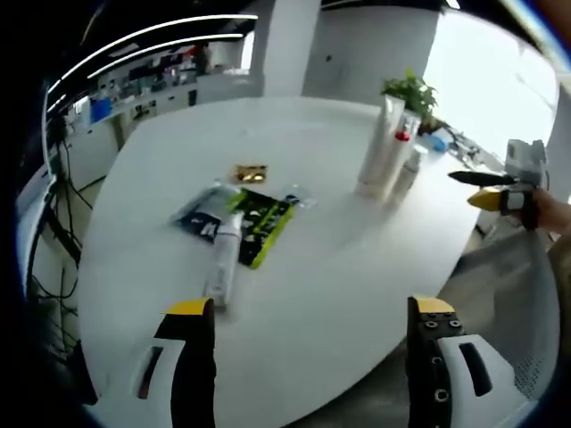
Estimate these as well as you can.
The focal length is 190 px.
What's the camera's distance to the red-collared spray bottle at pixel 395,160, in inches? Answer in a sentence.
Along the camera's viewing axis, the red-collared spray bottle at pixel 395,160 is 11.7 in out.
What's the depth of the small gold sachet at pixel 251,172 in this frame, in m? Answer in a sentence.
Relative to the camera, the small gold sachet at pixel 251,172 sits at a depth of 0.339 m.
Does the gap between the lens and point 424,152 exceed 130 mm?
Yes
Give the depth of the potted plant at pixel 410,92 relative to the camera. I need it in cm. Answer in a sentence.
The potted plant at pixel 410,92 lies at roughly 70.8 cm from the camera.
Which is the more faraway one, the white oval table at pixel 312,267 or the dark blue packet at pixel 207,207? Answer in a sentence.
In terms of distance to the camera, between the white oval table at pixel 312,267 and the dark blue packet at pixel 207,207 the larger belongs to the dark blue packet.
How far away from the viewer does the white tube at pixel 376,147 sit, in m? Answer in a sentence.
The z-distance from the camera to the white tube at pixel 376,147 is 0.262 m.
